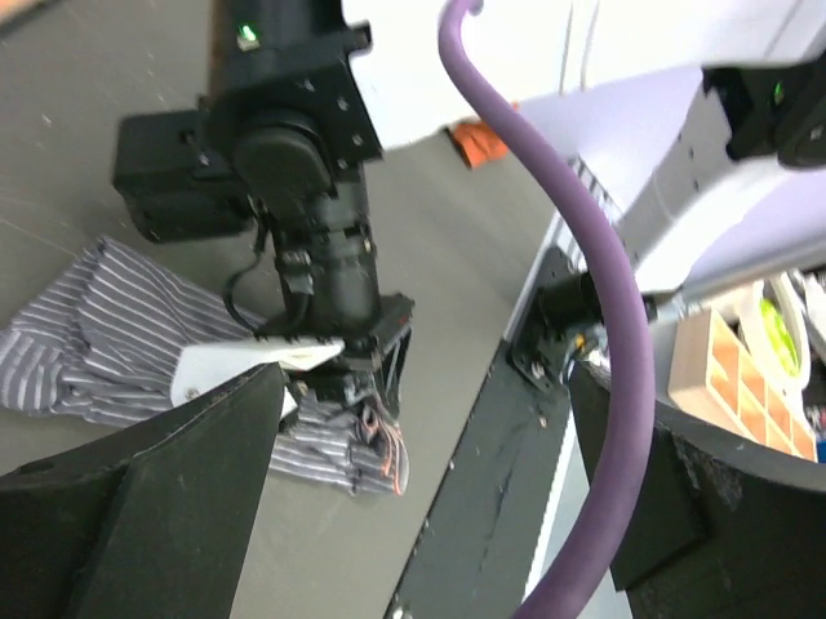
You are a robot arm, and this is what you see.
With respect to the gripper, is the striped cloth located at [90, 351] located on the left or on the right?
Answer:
Left, no doubt.
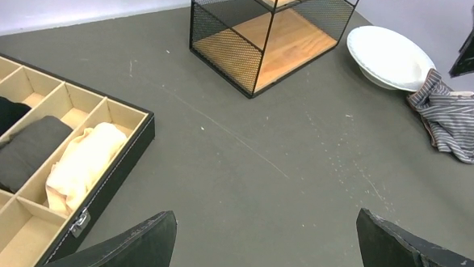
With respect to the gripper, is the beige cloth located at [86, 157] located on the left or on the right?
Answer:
Left, no doubt.
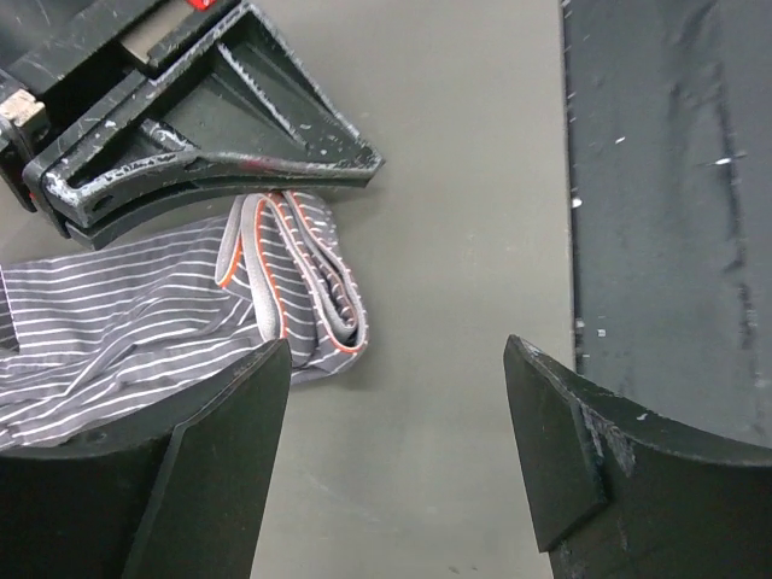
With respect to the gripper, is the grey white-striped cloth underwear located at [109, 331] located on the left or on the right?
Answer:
Left, no doubt.
